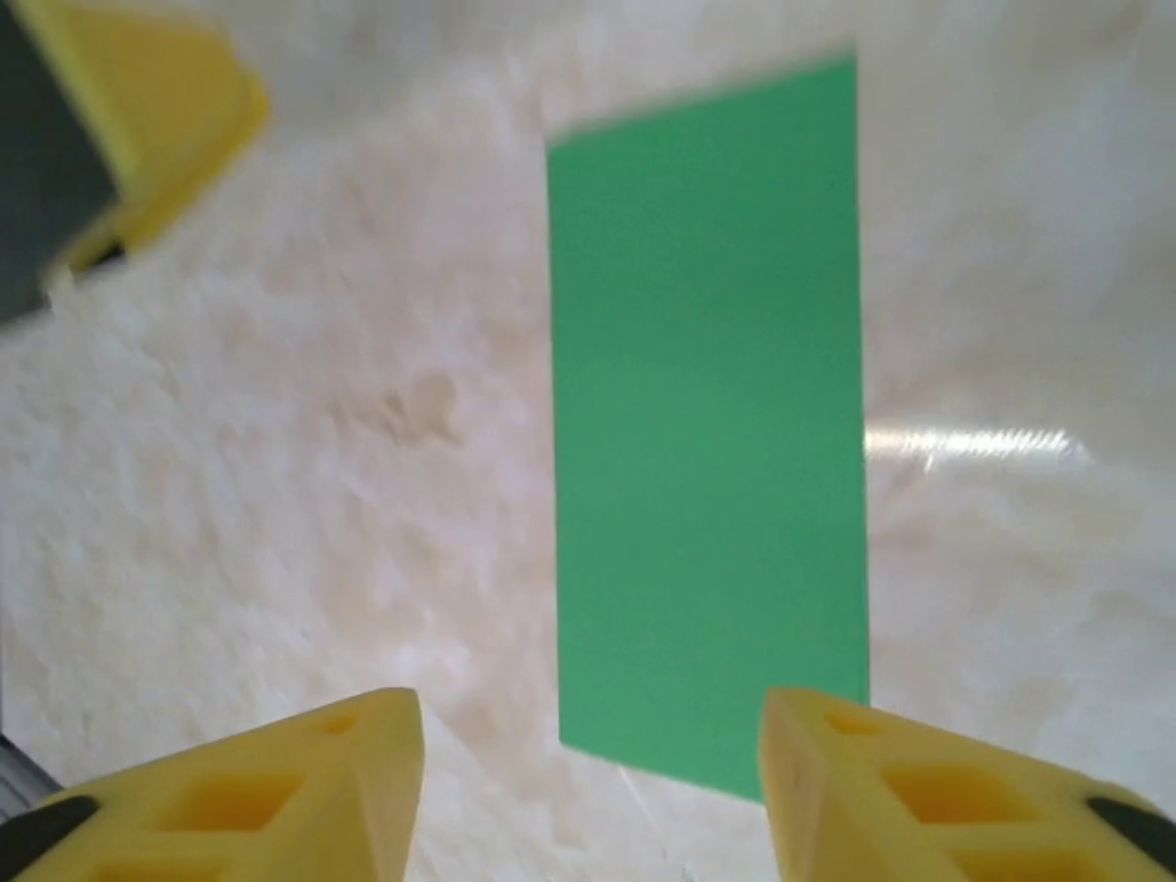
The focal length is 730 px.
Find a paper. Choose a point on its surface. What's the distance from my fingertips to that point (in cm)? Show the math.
Where the fingertips would meet: at (593, 721), depth ≈ 9.3 cm
Paper: at (706, 421), depth ≈ 20.0 cm
Forward = object depth - fingertip depth = 20.0 - 9.3 = 10.7 cm
Right of the fingertips ≈ 3.2 cm
Down from the fingertips ≈ -4.3 cm
Distance = √(forward² + right² + down²) = √(10.7² + 3.2² + (-4.3)²) = 12.0 cm
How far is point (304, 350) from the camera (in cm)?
31.0
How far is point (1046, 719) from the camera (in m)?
0.155
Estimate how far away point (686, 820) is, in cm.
20.8
